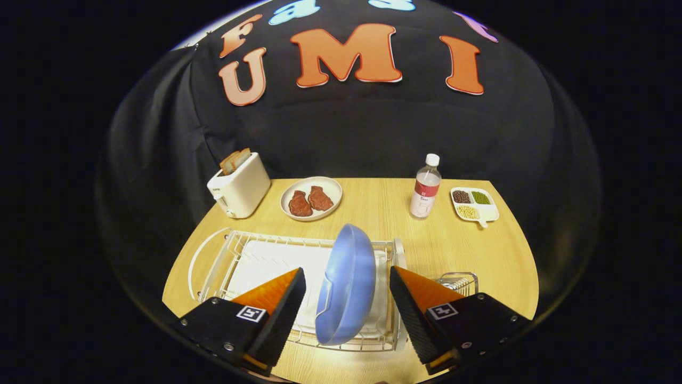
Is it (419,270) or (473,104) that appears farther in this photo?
(473,104)

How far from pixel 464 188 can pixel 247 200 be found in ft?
2.23

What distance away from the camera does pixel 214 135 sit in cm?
61.0

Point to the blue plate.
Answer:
(346, 286)

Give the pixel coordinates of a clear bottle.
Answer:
(425, 188)

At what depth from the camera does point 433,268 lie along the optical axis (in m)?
0.31

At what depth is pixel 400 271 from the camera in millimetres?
128

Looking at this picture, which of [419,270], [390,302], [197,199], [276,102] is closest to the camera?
[390,302]

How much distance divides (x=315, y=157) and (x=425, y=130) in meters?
0.41

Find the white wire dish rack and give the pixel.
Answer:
(234, 266)

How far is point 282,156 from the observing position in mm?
657

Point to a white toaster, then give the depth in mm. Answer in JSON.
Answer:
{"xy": [239, 186], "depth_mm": 431}

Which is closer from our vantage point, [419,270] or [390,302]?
[390,302]

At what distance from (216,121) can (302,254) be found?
0.77 metres

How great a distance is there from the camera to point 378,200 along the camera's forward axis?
0.50 metres

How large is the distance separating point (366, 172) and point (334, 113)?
275mm

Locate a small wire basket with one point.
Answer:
[459,281]

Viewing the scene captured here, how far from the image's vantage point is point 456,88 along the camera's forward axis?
1.136 ft

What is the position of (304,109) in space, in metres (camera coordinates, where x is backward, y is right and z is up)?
(-0.495, -0.140, 0.342)

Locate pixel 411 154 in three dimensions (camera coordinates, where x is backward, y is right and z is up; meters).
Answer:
(-0.561, 0.223, 0.176)

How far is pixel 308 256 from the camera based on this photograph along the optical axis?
0.36 meters

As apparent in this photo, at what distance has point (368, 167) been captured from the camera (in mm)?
627
